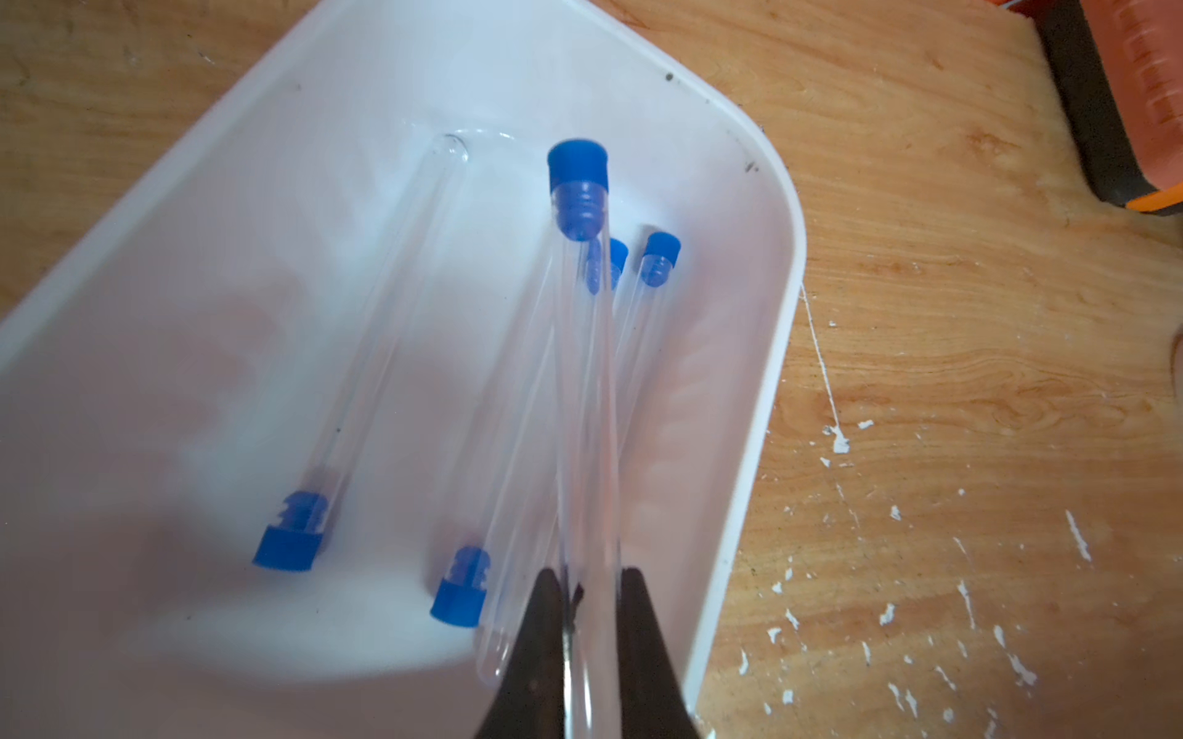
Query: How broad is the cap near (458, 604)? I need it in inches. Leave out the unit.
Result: 0.6
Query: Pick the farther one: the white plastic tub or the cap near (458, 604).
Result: white plastic tub
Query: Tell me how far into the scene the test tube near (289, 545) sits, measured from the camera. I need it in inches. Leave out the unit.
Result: 4.8
